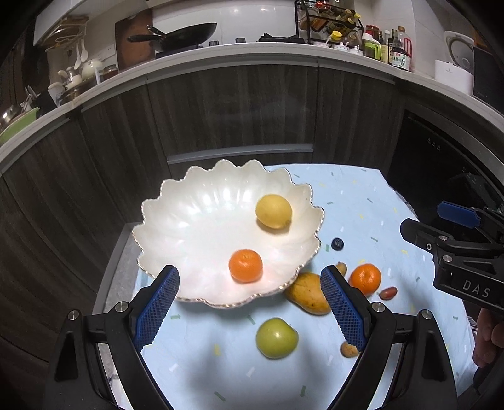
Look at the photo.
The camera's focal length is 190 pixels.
Operator: A hand reaching in from which edge of the photo is more likely to knock the blueberry, left or right?
Robot: right
Operator: If the camera were level and pointing due south, would the blueberry be toward the west or east?
Robot: west
Operator: Would the lemon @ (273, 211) need a longer hook than the green apple to pull it in to the camera?
Robot: yes
Operator: If you moved straight from the lens to each object at the same pace, which trip, to the green apple or the lemon, would be quicker?
Robot: the green apple
